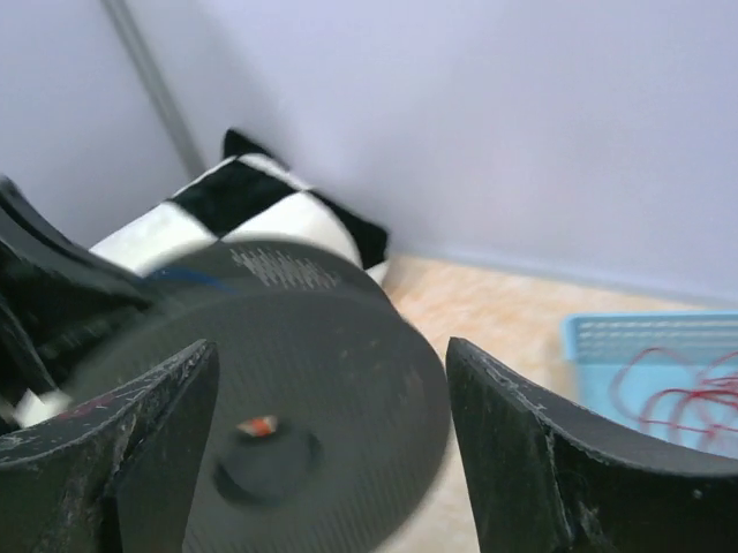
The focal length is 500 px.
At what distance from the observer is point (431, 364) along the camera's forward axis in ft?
0.81

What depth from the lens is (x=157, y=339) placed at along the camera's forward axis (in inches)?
7.49

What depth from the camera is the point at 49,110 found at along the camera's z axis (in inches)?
29.21

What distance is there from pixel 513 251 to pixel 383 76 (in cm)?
32.5

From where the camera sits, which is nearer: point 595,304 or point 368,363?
point 368,363

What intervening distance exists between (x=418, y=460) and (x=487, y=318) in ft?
1.50

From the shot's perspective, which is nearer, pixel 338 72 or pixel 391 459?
pixel 391 459

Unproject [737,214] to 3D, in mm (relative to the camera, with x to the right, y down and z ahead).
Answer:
(424, -71, 590)

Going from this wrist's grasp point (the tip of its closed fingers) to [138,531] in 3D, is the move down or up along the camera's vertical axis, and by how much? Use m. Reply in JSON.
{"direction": "down", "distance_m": 0.025}

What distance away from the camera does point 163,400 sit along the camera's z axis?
10.0 centimetres

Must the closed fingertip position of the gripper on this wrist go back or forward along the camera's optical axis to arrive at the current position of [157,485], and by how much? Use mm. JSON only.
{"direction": "back", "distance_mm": 51}

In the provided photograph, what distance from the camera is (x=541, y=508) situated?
3.25 inches

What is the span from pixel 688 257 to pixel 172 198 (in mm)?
711

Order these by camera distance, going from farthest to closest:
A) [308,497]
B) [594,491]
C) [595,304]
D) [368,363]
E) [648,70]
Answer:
1. [595,304]
2. [648,70]
3. [308,497]
4. [368,363]
5. [594,491]

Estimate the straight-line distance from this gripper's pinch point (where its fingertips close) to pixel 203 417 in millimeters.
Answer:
41

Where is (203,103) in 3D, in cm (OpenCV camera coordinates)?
(-29.9, -31.2, 88.4)

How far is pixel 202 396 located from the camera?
12.8 cm

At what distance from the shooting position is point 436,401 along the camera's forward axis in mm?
256

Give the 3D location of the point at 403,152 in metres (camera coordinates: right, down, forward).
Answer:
(0.050, -0.186, 0.754)

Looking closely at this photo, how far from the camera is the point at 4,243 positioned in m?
0.21

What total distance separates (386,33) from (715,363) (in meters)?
0.55

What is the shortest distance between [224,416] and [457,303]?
55.4cm

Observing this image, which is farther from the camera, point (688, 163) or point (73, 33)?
point (73, 33)

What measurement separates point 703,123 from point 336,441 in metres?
0.54

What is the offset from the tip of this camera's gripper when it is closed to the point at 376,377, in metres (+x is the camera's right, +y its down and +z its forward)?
(0.015, 0.026, 0.088)

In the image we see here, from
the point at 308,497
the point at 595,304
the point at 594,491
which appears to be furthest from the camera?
the point at 595,304

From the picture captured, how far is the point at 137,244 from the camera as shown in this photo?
64.6cm
